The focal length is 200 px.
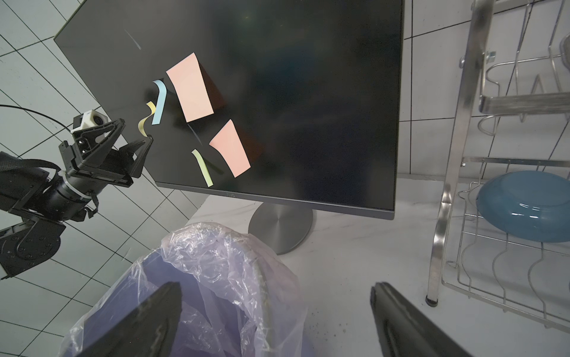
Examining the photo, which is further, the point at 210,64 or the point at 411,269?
the point at 411,269

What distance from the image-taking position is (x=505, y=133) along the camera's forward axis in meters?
0.376

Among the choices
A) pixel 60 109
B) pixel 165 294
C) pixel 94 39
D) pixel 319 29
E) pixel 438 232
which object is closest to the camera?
pixel 165 294

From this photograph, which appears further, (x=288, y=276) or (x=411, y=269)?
(x=411, y=269)

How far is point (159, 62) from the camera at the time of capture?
311mm

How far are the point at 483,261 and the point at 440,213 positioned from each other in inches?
6.84

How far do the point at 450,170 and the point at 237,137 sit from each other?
0.971ft

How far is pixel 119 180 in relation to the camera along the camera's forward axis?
357mm

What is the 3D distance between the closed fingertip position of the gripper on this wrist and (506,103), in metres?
0.183

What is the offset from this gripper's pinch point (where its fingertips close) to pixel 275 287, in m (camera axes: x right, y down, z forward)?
(-0.002, 0.044, 0.092)

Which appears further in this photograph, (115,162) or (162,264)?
(115,162)

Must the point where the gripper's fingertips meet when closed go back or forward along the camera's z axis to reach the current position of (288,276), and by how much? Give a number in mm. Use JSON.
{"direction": "forward", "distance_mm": 137}

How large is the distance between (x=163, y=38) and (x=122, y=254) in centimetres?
70.6

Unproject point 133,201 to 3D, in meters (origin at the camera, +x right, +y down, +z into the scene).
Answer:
(-0.509, 0.074, 0.705)

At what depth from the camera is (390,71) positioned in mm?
186

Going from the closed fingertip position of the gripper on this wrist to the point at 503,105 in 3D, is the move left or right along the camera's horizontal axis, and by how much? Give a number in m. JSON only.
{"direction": "right", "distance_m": 0.150}

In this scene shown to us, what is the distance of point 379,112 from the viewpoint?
0.688ft

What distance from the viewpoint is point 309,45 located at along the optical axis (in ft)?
0.671

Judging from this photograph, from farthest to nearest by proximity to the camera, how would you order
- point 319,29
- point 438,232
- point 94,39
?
1. point 94,39
2. point 438,232
3. point 319,29

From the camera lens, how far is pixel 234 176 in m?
0.393

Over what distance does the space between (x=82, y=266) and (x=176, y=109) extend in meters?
0.614

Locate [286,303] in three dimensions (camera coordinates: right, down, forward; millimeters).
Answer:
(9, 108, 185)

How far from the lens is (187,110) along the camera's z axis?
34.4cm

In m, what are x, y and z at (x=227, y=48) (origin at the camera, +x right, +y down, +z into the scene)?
(-0.061, -0.150, 0.246)

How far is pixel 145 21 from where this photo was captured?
10.93 inches

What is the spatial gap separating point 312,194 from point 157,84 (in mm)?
315

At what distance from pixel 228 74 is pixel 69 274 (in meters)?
0.750
